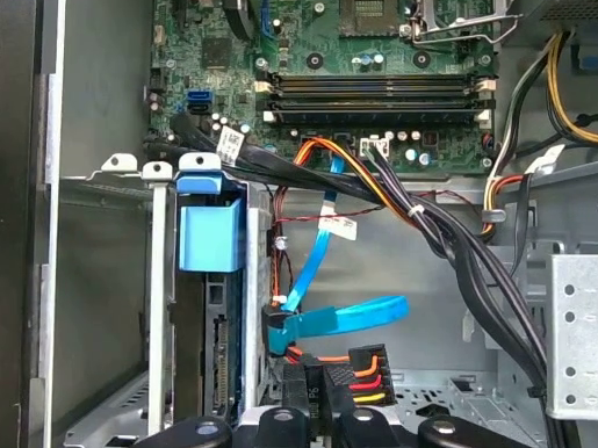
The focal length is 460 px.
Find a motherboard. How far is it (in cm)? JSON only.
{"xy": [289, 41], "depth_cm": 33.0}
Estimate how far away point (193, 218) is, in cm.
18.6
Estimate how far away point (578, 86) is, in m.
0.32
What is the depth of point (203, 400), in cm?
18.7
